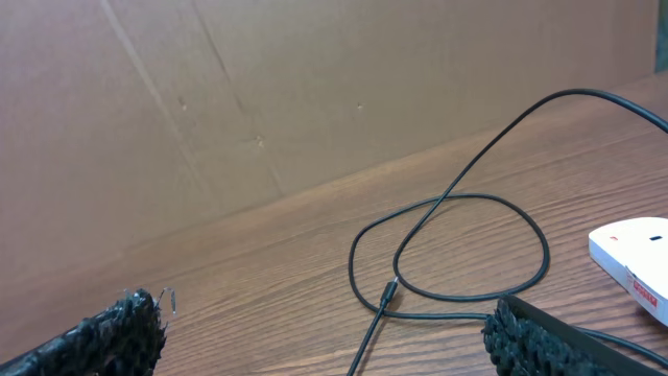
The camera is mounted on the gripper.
### Is the white adapter near 629,241 leftward or rightward of the gripper?
That's right.

### How far forward is the white adapter near 629,241, measured from the fingertips along where the gripper points, in cm?
I'd say 15.5 centimeters.

